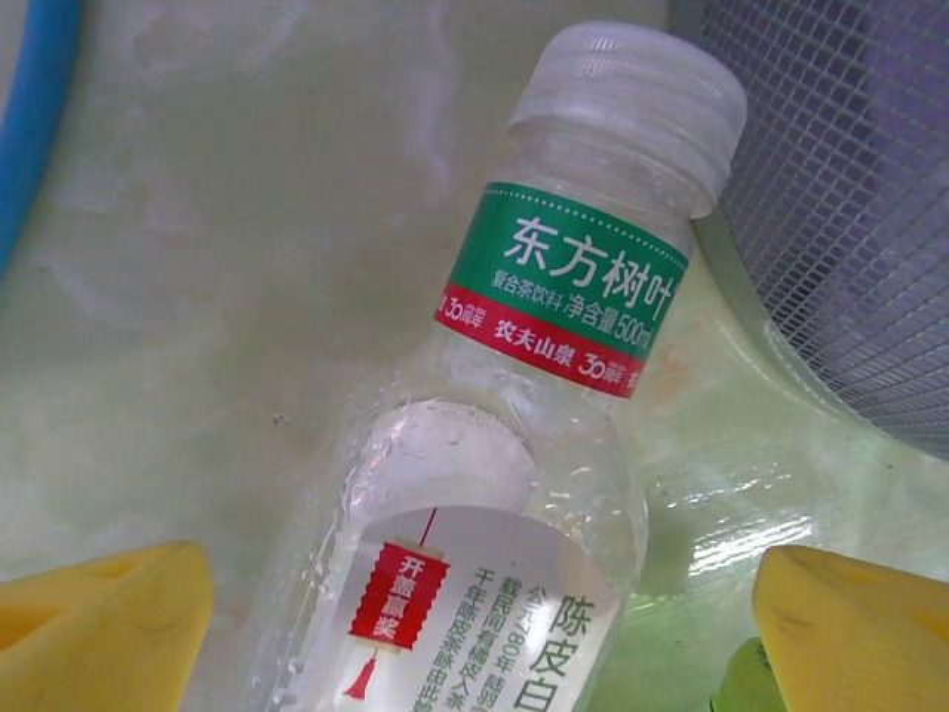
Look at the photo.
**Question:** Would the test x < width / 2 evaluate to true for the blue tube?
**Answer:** yes

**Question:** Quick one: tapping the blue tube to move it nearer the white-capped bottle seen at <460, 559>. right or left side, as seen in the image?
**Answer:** left

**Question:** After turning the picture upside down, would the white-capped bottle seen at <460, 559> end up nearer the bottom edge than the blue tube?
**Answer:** no

